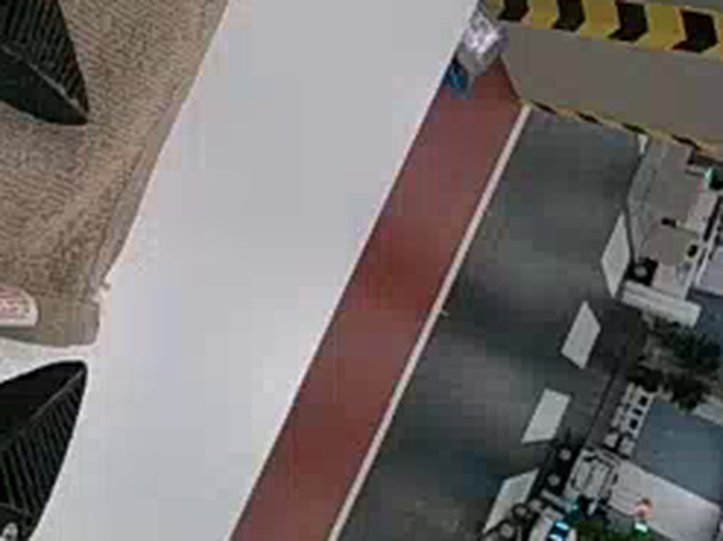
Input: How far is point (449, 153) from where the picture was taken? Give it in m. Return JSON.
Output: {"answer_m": 2.51}
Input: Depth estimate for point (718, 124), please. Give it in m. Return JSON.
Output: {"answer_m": 2.28}
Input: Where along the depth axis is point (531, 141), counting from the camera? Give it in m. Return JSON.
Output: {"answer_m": 3.27}
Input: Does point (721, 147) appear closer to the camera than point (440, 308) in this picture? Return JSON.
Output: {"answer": true}
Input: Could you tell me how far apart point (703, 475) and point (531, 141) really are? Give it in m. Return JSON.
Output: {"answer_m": 12.28}
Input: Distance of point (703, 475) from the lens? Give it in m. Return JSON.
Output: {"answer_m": 13.04}
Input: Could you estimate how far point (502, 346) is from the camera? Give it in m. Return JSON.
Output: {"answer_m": 4.29}
